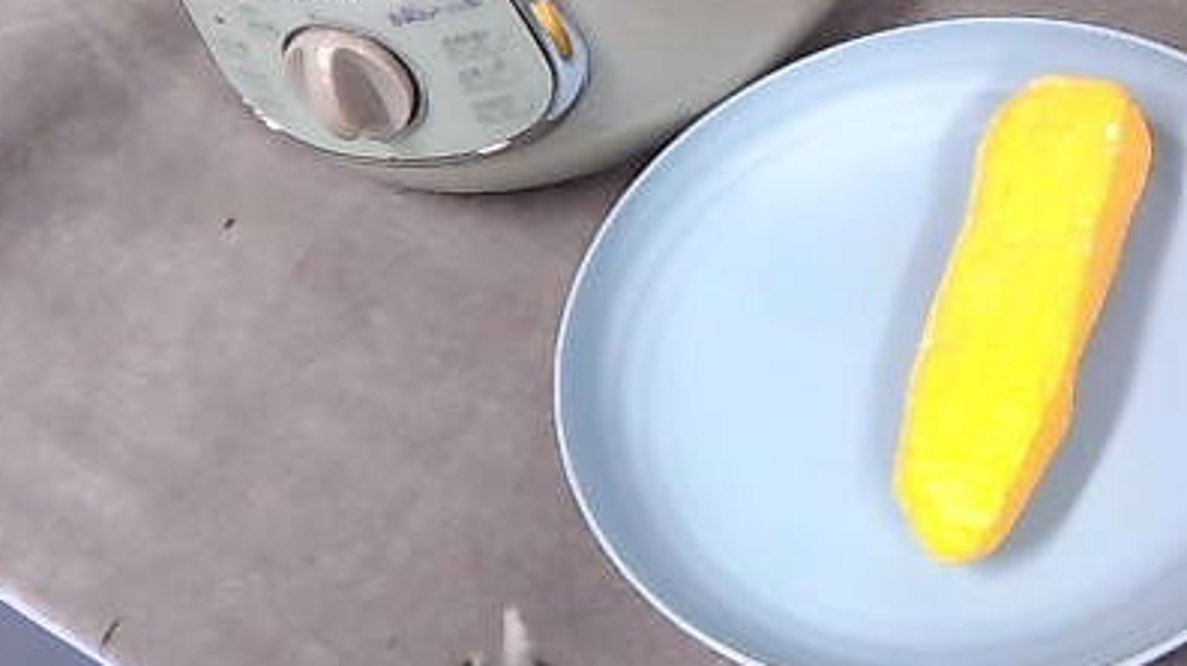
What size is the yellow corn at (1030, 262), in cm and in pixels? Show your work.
Physical span ≈ 13.0 cm
Endpoints: (937, 557), (1088, 80)
Span in the image = √((1088 - 937)² + (557 - 80)²) = 500 px
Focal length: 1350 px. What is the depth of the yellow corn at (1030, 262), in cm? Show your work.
Depth = focal length · physical span / span in the image = 1350 · 13.0 / 500 = 35.1 cm
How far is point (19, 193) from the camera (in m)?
0.547
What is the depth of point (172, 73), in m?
0.548
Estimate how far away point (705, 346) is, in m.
0.390
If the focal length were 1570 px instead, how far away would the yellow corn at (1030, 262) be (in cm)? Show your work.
Depth = focal length · physical span / span in the image = 1570 · 13.0 / 500 = 40.8 cm
